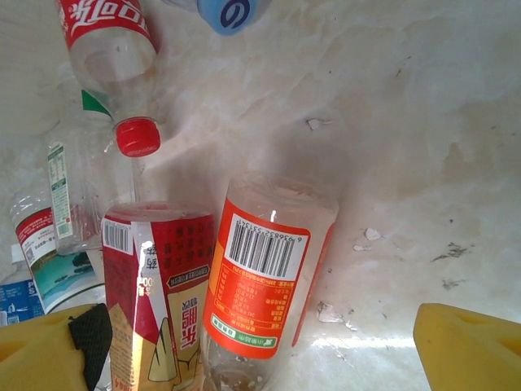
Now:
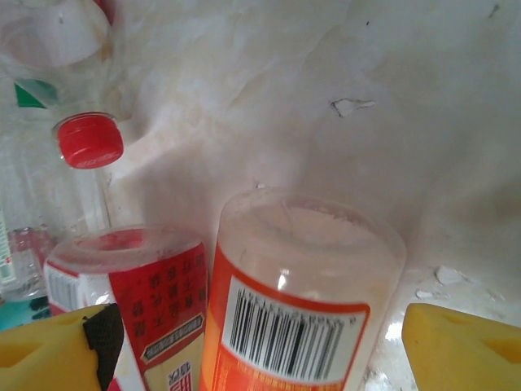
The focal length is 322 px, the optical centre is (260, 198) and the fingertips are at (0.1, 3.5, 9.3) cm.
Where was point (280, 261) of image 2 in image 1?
[261, 204]
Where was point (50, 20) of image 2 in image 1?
[110, 48]
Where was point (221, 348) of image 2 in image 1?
[223, 260]
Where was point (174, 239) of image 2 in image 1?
[192, 209]
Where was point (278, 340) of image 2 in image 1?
[257, 249]
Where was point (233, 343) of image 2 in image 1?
[231, 254]
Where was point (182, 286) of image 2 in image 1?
[197, 241]
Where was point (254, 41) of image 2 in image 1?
[258, 76]
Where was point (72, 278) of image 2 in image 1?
[125, 225]
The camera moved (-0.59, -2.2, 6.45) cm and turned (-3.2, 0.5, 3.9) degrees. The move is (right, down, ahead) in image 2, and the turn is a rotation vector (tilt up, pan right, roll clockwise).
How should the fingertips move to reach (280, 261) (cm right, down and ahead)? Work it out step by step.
In image 1: (261, 204)
Lens distortion: small
Corrected for the turn = (261, 204) rotated by (3.2, -0.5, -3.9) degrees = (258, 186)
Parallax in y = 186 - 261 = -75 px
Pixels from centre = 186 - 198 = -12 px
Depth = (focal length * move down - pixels from centre * move ahead) / parallax = (322 * (-2.2) - (-12) * 6.45) / (-75) = (-708.4 - (-77.4)) / (-75) = -631 / (-75) = 8.4 cm
Right of the camera = (x - centre x) * depth / focal length = (280 - 260) * 8.4 / 322 = 0.5 cm
Down from the camera = (y - centre y) * depth / focal length = (261 - 198) * 8.4 / 322 = 1.6 cm
From the fingertips = (right, down, depth) - fingertips = (0.5, 1.6, 8.4) - (0.1, 3.5, 9.3) = (0.4, -1.9, -0.9) cm
Would closing now pinch that exact spot? no
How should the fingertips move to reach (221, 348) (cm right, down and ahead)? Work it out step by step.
In image 1: (223, 260)
Lens distortion: small
Corrected for the turn = (223, 260) rotated by (3.2, -0.5, -3.9) degrees = (224, 244)
Parallax in y = 244 - 348 = -104 px
Pixels from centre = 244 - 198 = 46 px
Depth = (focal length * move down - pixels from centre * move ahead) / parallax = (322 * (-2.2) - 46 * 6.45) / (-104) = (-708.4 - 296.7) / (-104) = -1005.1 / (-104) = 9.7 cm
Right of the camera = (x - centre x) * depth / focal length = (221 - 260) * 9.7 / 322 = -1.2 cm
Down from the camera = (y - centre y) * depth / focal length = (348 - 198) * 9.7 / 322 = 4.5 cm
From the fingertips = (right, down, depth) - fingertips = (-1.2, 4.5, 9.7) - (0.1, 3.5, 9.3) = (-1.3, 1.0, 0.4) cm
Would closing now pinch that exact spot? yes
